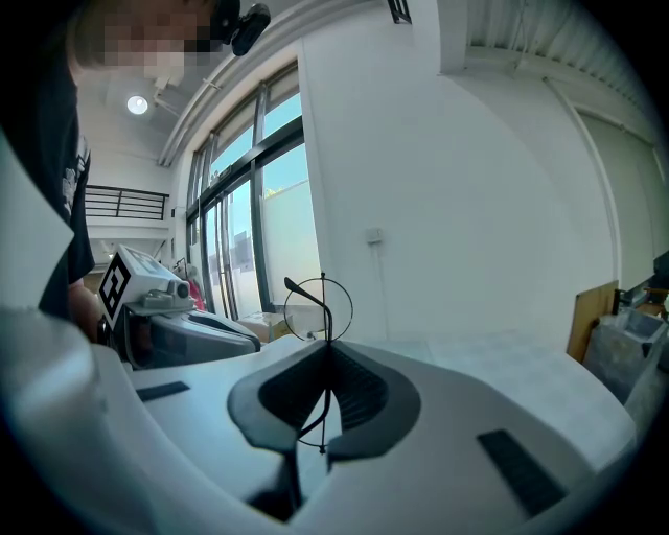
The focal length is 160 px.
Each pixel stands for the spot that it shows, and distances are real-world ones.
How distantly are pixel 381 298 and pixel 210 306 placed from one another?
9.063 feet

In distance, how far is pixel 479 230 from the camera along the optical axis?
0.598 m

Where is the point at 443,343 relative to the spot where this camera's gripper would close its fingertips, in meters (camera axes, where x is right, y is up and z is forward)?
(0.417, -0.240, 0.378)

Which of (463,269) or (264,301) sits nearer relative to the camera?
(463,269)

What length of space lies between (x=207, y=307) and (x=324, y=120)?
3046 mm

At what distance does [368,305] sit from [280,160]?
173.9cm

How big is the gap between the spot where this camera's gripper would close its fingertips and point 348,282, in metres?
0.822

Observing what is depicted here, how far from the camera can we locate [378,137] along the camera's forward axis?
776mm

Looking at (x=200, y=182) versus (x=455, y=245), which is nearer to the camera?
(x=455, y=245)

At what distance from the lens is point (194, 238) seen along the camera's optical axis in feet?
8.059

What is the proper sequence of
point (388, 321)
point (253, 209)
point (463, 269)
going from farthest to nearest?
point (253, 209) > point (388, 321) > point (463, 269)

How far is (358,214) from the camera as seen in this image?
873 millimetres

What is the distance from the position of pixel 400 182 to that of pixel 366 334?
891mm

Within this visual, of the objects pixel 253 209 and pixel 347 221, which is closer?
pixel 347 221

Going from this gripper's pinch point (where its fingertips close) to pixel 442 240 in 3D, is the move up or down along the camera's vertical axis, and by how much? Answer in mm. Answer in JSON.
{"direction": "up", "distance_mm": 173}

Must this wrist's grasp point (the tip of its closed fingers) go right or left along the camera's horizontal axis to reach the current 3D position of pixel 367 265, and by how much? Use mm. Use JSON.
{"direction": "right", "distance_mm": 193}

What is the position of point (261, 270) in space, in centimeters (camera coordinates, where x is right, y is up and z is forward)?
(-79.6, -5.5, 164.6)

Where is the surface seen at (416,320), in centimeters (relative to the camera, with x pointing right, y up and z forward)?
(44.0, -29.5, 76.1)

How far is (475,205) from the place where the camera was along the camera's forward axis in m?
0.595

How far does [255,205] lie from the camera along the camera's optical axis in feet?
5.271

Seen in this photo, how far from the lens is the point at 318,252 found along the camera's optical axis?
0.982m

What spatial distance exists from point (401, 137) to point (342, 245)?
735 mm

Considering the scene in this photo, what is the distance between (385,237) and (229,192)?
2.264m

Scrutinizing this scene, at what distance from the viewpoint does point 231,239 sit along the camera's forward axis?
1.909 metres

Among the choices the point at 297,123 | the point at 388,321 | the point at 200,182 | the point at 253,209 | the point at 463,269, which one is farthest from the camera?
the point at 200,182

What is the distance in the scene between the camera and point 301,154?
139.8 cm

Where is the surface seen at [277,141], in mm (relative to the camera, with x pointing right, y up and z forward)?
(-606, 1326, 1381)
